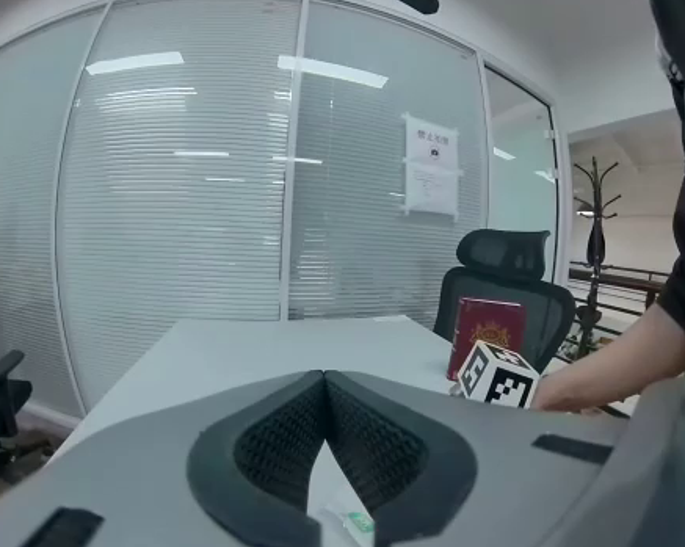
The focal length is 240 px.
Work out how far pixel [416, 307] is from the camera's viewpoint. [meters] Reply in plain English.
From the viewpoint of this photo, pixel [416, 307] is 1.159 m away.
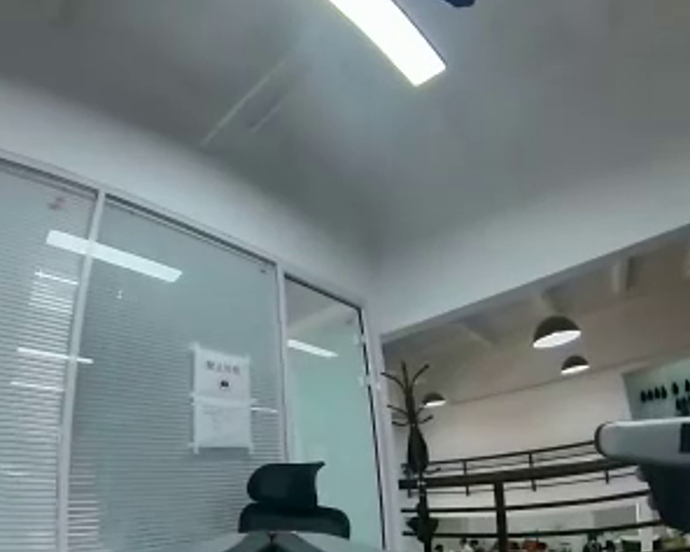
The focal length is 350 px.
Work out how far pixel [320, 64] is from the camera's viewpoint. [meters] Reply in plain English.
From the viewpoint of this photo, pixel [320, 64] is 2.386 m away.
